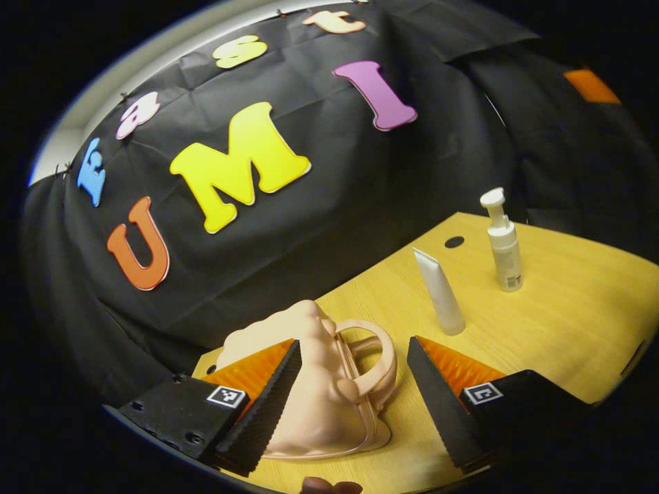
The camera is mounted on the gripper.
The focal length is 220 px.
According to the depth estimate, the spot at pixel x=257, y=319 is 60.5 cm from the camera.
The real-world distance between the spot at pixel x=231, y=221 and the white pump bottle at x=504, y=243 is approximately 57.7 cm.
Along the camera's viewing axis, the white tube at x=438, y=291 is 22.1 cm out.
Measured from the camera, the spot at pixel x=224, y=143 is 48.4 cm away.
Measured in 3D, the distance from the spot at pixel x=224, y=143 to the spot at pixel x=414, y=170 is 53.1 cm.
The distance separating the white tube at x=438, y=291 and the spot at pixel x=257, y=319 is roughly 54.9 cm.
